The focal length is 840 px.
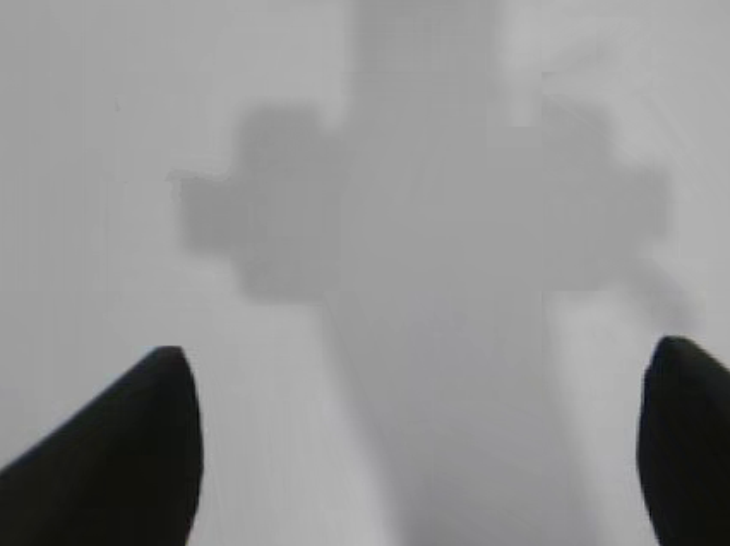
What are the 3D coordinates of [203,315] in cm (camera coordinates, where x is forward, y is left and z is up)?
(20.4, 3.8, -1.0)

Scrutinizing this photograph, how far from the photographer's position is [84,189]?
19.7 centimetres

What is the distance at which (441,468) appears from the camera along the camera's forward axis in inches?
8.42

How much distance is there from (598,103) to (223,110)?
9.0 cm

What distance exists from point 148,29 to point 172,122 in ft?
0.069

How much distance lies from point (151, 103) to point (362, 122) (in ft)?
0.157

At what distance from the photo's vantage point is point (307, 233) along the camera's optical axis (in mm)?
202

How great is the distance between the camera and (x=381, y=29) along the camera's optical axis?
0.639 feet

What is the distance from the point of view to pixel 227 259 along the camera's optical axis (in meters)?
0.202

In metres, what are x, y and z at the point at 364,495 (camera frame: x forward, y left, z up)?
(0.214, 0.000, -0.055)

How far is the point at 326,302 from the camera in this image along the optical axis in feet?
0.673

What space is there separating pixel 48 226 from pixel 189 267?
3.2 cm

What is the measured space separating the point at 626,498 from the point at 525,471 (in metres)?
0.028

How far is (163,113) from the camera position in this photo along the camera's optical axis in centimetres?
19.5

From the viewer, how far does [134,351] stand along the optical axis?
205mm

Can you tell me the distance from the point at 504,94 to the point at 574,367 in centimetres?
7.1

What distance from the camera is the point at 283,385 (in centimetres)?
20.8

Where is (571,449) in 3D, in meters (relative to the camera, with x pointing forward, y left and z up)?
(0.215, -0.053, -0.045)
